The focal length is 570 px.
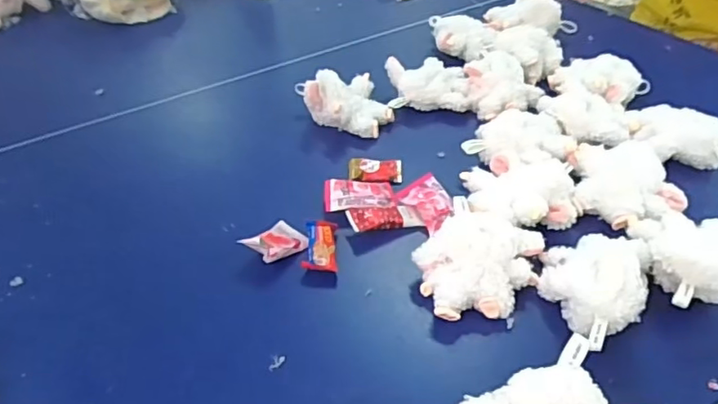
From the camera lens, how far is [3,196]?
0.67 meters

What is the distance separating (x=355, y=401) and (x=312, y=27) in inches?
31.84

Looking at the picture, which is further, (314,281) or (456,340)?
(314,281)

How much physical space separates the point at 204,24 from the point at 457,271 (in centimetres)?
80.7

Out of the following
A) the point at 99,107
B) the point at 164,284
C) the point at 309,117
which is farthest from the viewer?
the point at 99,107

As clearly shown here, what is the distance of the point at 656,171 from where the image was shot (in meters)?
0.65

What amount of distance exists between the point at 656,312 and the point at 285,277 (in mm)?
346

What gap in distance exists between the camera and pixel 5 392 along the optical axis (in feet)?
1.52

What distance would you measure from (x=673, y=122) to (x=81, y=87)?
865mm

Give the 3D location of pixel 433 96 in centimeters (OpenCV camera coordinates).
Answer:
(9.9, -14.1, 79.8)

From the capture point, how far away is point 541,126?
2.347 feet

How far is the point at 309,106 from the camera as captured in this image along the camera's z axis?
0.77 metres

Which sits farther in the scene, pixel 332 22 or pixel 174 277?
pixel 332 22

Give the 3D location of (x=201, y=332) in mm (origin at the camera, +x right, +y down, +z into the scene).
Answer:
(-145, 120, 509)

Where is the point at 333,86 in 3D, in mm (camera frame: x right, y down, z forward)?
(-35, -151, 770)

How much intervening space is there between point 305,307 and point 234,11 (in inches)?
30.72

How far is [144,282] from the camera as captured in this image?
0.56m

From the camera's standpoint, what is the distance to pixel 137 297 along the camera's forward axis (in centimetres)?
54.2

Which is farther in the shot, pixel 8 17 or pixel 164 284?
pixel 8 17

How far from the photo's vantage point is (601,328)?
47.8 cm

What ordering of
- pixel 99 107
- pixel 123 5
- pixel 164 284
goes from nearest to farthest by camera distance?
1. pixel 164 284
2. pixel 99 107
3. pixel 123 5

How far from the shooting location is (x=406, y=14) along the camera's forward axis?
3.662 ft

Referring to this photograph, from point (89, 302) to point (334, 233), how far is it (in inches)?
10.11
